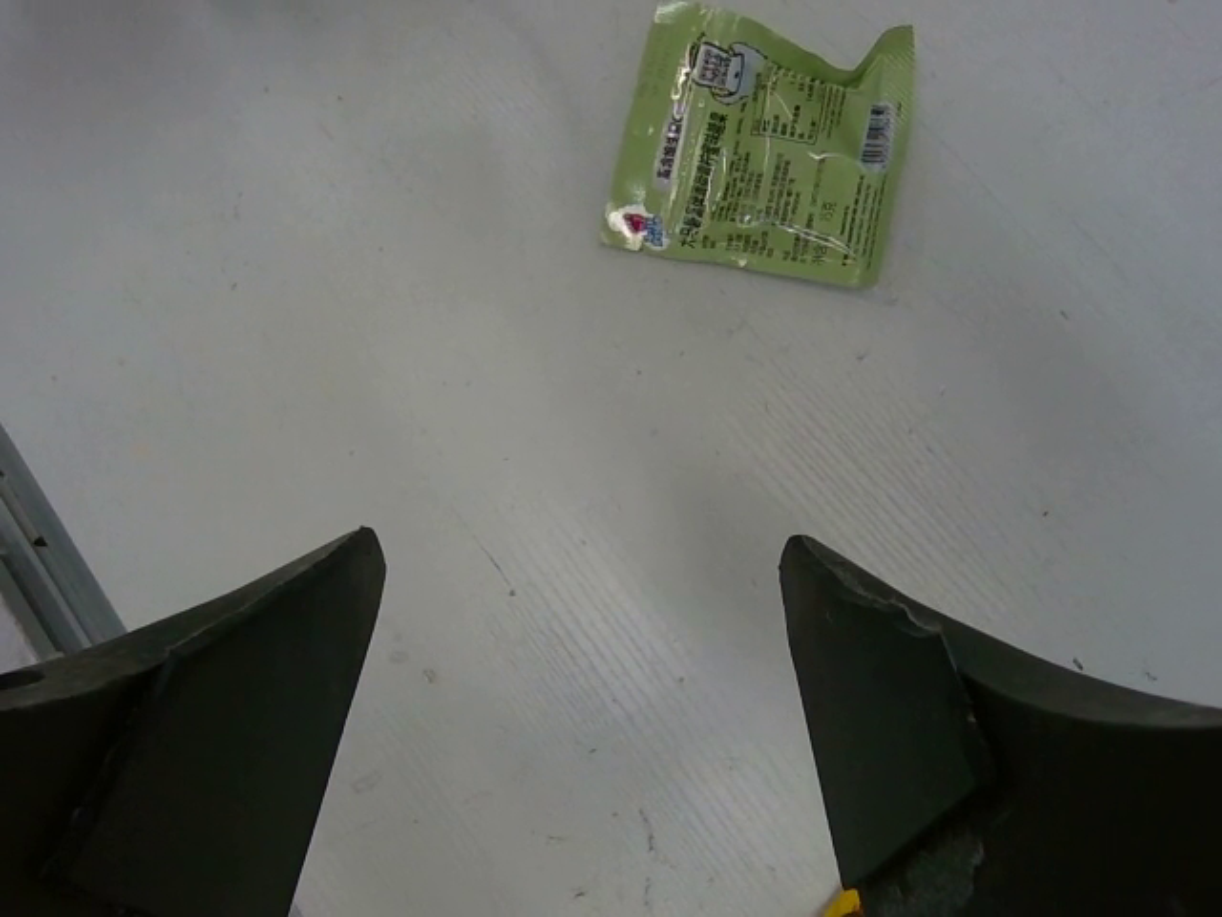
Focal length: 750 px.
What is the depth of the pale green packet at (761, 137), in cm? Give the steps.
Actual span ≈ 10.1 cm
Edge pixels: (628, 116), (901, 160)
Apparent span = √((901 − 628)² + (160 − 116)²) = 277 px
Distance = focal length × actual span ÷ apparent span = 750 × 10.1 ÷ 277 = 27.3 cm
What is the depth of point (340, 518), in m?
0.310
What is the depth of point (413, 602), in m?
0.301
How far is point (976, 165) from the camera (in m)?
0.265
